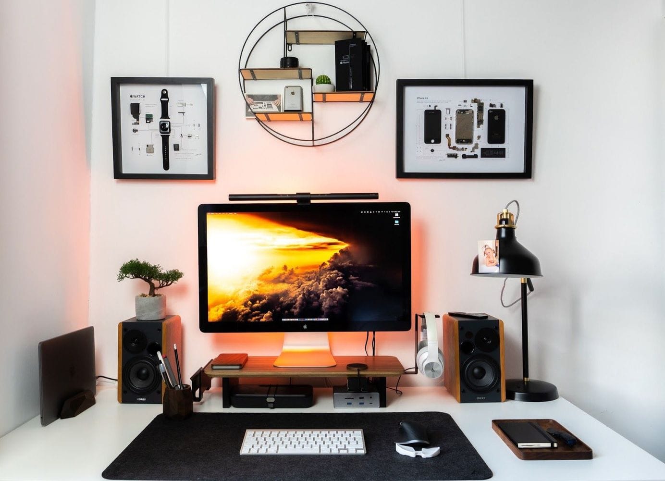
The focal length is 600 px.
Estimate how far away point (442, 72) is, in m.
1.97
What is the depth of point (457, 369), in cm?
173.2
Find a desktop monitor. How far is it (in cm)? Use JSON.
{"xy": [304, 272], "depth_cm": 178.6}
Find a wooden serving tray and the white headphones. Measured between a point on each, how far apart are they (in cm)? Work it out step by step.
Wooden serving tray: pixel (544, 451), depth ≈ 137.0 cm
White headphones: pixel (430, 351), depth ≈ 168.8 cm
Offset in the image plane ≈ 27.0 cm
Depth offset = 168.8 - 137.0 = 31.8 cm
Distance = √(offset in the image plane² + depth offset²) = √(27.0² + 31.8²) = 41.7 cm
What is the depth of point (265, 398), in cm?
169.3
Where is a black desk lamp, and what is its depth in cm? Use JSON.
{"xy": [523, 270], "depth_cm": 163.5}
